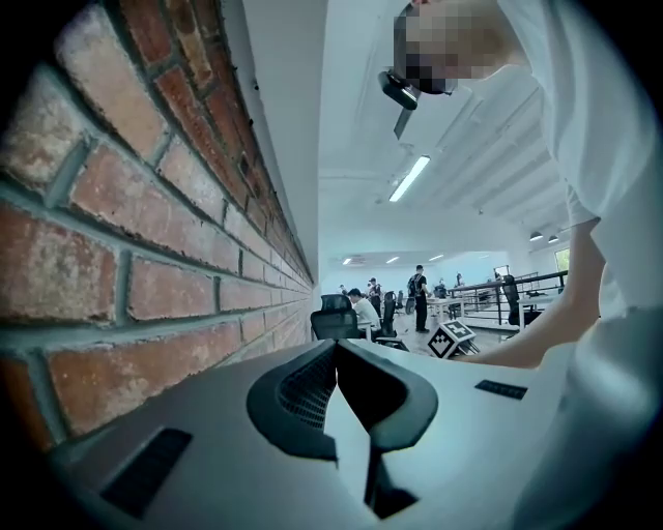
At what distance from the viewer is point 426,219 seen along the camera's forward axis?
346.9 cm

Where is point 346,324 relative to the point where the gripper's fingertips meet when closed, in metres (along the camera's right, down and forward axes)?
(0.112, 0.509, 1.272)

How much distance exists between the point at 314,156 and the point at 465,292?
5024 millimetres

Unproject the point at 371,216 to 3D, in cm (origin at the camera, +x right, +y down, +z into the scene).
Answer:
(86.6, -107.3, 345.0)

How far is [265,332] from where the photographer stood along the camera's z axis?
1.094 feet

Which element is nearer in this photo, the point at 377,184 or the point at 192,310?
the point at 192,310

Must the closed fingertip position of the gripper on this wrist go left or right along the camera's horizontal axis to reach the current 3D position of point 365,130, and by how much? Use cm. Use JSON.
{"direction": "right", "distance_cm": 38.7}

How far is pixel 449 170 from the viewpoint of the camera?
7.629 feet

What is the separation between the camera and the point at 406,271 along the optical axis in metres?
4.38

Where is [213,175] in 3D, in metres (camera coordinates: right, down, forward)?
(-0.152, -0.113, 0.155)

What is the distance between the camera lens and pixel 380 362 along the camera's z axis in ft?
0.24

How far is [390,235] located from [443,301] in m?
2.01

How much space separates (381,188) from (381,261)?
2261mm

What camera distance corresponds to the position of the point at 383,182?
7.289ft

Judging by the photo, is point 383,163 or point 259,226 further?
point 383,163

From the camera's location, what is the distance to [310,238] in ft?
2.50

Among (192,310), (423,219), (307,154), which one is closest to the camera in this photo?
(192,310)

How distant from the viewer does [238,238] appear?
0.24 m

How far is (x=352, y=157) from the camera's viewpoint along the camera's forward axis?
2.04m

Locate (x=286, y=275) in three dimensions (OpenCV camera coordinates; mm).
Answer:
(-193, 51, 626)

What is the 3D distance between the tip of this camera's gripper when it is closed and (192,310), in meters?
0.15

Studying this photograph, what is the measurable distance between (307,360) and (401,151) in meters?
2.65

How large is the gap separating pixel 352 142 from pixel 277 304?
221.3 cm

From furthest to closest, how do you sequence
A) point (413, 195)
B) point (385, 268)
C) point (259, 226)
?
point (385, 268), point (413, 195), point (259, 226)

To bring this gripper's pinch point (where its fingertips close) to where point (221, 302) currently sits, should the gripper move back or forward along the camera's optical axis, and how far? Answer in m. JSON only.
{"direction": "forward", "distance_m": 0.067}

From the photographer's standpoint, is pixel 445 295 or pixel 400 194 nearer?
pixel 400 194

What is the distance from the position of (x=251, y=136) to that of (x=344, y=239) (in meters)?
3.22
